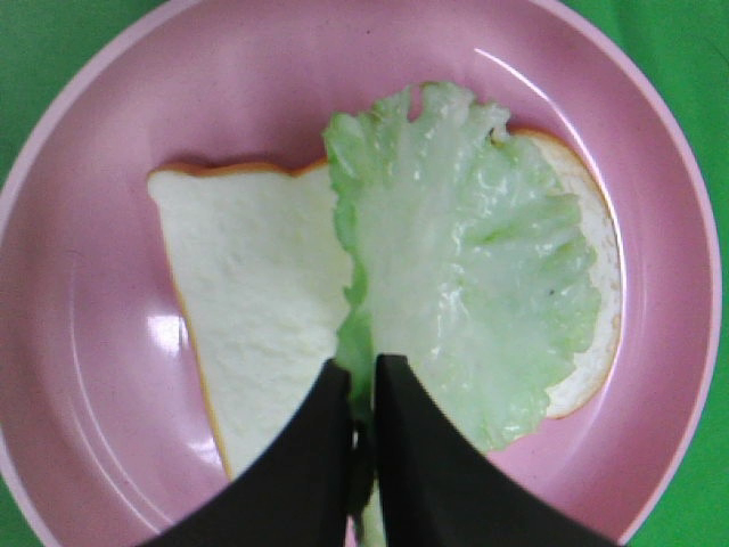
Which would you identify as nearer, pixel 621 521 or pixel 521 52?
pixel 521 52

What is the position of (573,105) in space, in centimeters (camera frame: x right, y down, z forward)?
(6.3, -4.3, 17.0)

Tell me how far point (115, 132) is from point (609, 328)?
15.5 centimetres

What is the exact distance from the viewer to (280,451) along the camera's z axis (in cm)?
8.1

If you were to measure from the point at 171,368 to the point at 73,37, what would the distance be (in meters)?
0.099

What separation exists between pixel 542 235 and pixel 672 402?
78 millimetres

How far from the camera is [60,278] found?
0.151 m

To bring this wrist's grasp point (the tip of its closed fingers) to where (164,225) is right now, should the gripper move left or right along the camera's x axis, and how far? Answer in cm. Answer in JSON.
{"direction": "left", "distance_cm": 5.1}

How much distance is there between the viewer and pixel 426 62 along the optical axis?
6.48 inches

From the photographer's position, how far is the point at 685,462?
0.737 feet

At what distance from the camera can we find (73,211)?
0.490ft

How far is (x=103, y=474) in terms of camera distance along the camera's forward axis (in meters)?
0.162

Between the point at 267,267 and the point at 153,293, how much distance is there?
0.137 feet

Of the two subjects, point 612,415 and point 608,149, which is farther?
point 612,415

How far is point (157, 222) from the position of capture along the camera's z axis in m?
0.164

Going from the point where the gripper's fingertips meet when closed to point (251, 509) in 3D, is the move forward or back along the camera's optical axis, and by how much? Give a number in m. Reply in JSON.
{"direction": "back", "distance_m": 0.054}

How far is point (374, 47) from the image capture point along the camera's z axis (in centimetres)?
16.1

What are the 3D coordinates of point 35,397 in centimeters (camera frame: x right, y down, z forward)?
(-8.5, 3.9, 14.8)

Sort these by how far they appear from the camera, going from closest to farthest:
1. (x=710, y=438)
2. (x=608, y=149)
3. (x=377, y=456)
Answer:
(x=377, y=456), (x=608, y=149), (x=710, y=438)

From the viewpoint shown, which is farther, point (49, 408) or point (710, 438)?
point (710, 438)

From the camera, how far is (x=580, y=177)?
0.167 meters

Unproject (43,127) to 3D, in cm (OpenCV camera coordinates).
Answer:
(-7.2, -2.8, 12.9)

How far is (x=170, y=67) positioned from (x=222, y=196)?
35 mm

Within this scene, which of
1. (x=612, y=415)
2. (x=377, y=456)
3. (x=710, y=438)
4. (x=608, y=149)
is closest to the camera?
(x=377, y=456)

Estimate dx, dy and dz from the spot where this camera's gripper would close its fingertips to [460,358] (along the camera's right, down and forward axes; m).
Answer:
(0.027, -0.002, 0.033)

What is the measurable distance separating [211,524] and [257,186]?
97mm

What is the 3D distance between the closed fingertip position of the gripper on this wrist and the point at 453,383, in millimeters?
42
